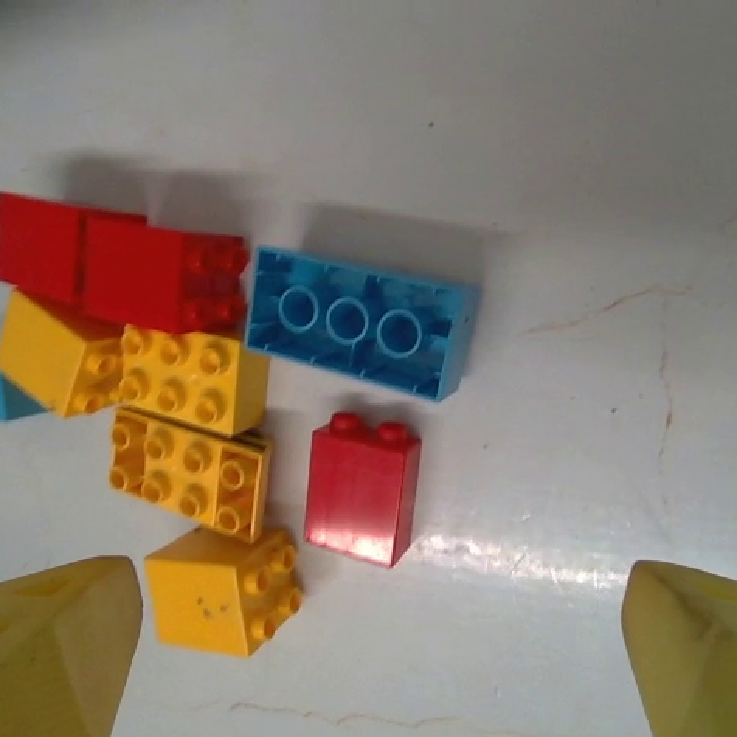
After an up-down flip of the picture, where would the small yellow brick at pixel 202,380 sit relative to the red lego at pixel 365,469: left or right?
left
To push the red lego at pixel 365,469 toward the small yellow brick at pixel 202,380, which side of the red lego at pixel 365,469 does my hand go on, left or right, from the camera's view?
right
